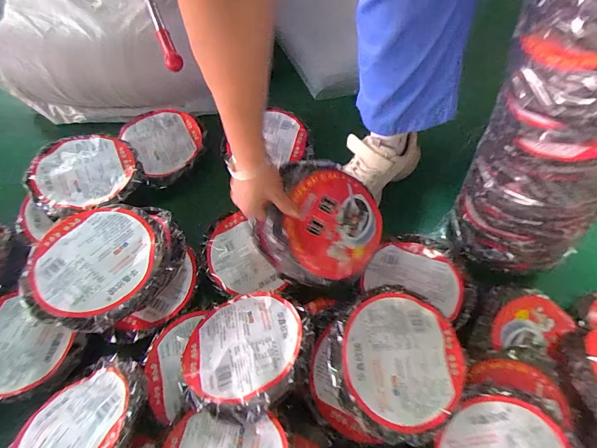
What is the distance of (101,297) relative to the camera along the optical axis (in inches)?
17.31

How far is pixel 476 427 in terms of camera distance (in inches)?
16.45

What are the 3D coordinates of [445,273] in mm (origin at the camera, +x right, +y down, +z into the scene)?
(230, 77, 552)

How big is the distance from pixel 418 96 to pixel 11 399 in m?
0.679

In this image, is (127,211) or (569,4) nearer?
(569,4)

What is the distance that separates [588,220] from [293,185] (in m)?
0.385

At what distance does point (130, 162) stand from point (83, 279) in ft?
0.816

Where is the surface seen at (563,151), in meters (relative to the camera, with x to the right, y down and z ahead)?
(0.306, -0.084, 0.407)

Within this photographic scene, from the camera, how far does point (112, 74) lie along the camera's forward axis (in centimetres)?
70.6

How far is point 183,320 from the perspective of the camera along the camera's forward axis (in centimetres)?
51.5

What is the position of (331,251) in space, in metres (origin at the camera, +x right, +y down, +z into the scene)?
(0.043, 0.036, 0.458)

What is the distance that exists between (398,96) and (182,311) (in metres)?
0.447

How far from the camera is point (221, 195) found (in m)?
0.721

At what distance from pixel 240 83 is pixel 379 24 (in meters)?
0.190

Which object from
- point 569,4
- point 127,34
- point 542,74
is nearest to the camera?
point 569,4

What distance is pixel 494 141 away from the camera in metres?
0.463

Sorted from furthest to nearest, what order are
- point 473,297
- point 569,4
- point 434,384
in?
point 473,297, point 434,384, point 569,4

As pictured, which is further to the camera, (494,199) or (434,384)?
(494,199)

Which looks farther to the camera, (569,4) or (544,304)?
(544,304)

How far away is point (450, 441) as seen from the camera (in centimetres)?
41.9

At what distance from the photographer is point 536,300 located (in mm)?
528

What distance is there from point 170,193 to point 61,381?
1.059 feet

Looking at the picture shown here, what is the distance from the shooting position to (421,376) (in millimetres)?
418
